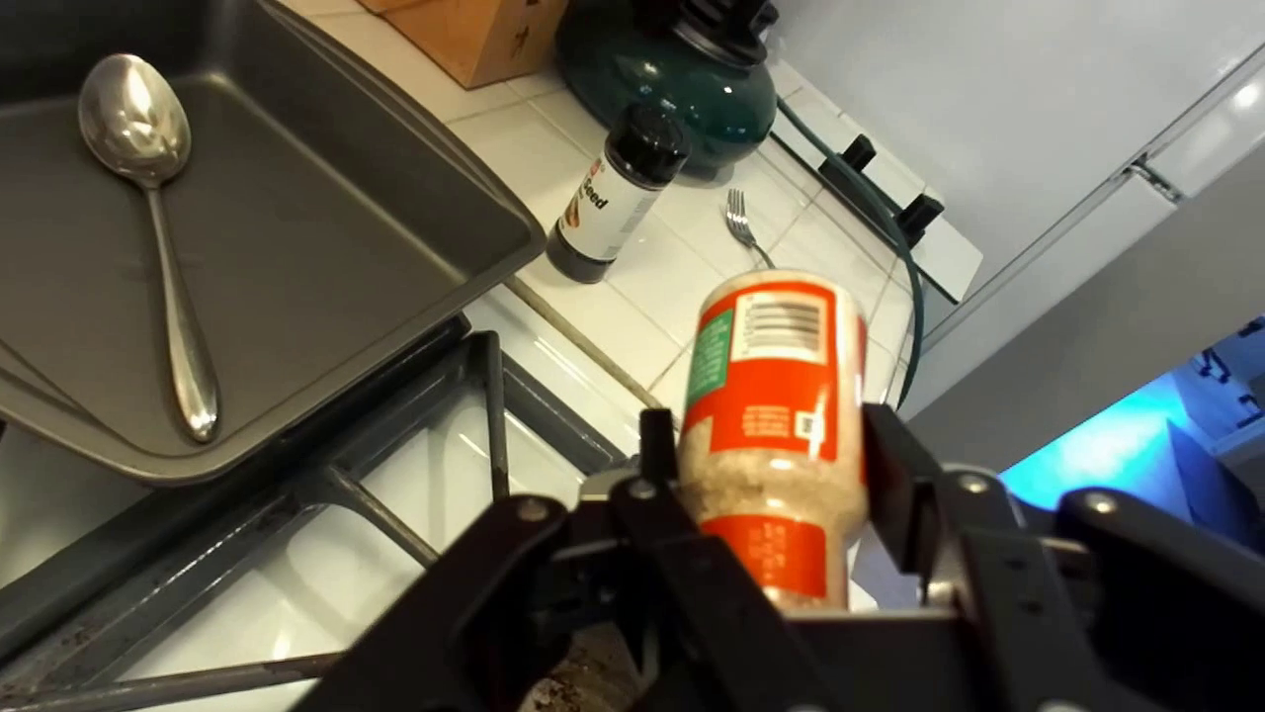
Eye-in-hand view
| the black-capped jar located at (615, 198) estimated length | 0.116 m. |
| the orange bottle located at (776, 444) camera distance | 0.139 m. |
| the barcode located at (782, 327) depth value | 0.157 m. |
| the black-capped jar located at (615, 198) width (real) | 0.041 m. |
